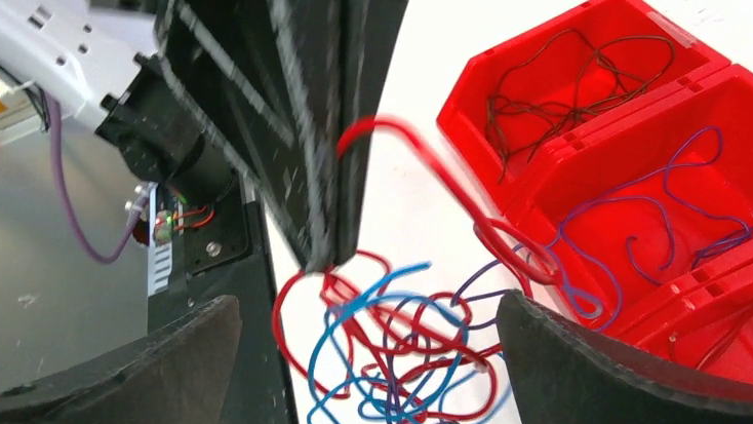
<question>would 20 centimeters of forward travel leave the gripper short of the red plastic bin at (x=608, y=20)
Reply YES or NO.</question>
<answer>YES</answer>
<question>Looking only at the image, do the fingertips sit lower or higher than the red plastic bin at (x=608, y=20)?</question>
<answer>lower</answer>
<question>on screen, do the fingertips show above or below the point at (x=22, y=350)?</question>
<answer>above</answer>
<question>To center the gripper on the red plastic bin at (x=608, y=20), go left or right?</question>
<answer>right</answer>
